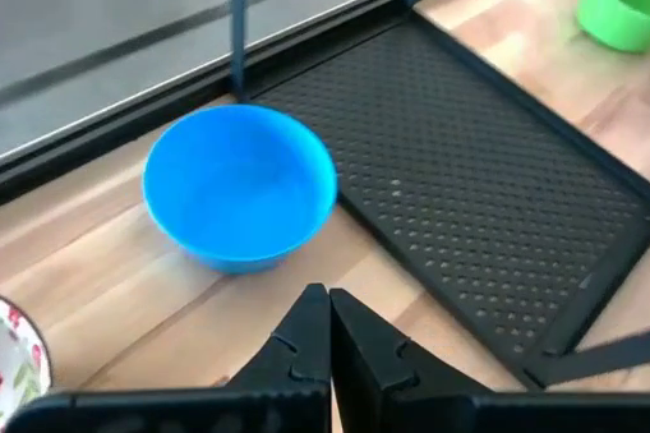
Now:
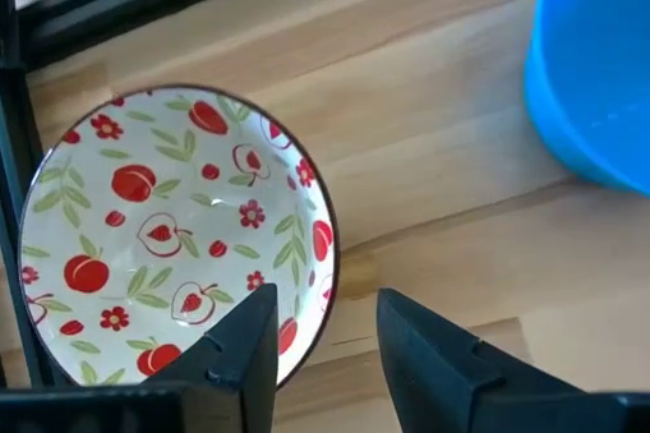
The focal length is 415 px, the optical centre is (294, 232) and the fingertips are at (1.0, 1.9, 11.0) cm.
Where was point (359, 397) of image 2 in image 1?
out of view
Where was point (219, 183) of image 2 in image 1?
out of view
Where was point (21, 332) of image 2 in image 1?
out of view
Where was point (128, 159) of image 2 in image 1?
out of view
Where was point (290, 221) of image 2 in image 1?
[26, 370]
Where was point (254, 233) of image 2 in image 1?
out of view
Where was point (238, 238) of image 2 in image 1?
out of view
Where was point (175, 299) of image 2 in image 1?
out of view
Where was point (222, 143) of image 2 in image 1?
out of view
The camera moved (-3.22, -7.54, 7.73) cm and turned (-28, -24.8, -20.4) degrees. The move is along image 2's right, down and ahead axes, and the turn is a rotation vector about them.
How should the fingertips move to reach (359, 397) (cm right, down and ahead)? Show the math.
Match in image 1: out of view, so can't triangulate
Depth by eye: about 18.9 cm
Right of the camera = (x - centre x) * depth / focal length = (359 - 294) * 18.9 / 415 = 3.0 cm
Down from the camera = (y - centre y) * depth / focal length = (397 - 232) * 18.9 / 415 = 7.5 cm
From the fingertips = (right, down, depth) - fingertips = (3.0, 7.5, 18.9) - (1.0, 1.9, 11.0) = (2.0, 5.6, 7.9) cm
Between the fingers? no
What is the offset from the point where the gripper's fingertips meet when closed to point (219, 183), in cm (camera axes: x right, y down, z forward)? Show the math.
Match in image 1: out of view, so can't triangulate
Depth by eye: about 18.7 cm
Right of the camera = (x - centre x) * depth / focal length = (219 - 294) * 18.7 / 415 = -3.4 cm
Down from the camera = (y - centre y) * depth / focal length = (183 - 232) * 18.7 / 415 = -2.2 cm
From the fingertips = (right, down, depth) - fingertips = (-3.4, -2.2, 18.7) - (1.0, 1.9, 11.0) = (-4.4, -4.1, 7.7) cm
Between the fingers? no
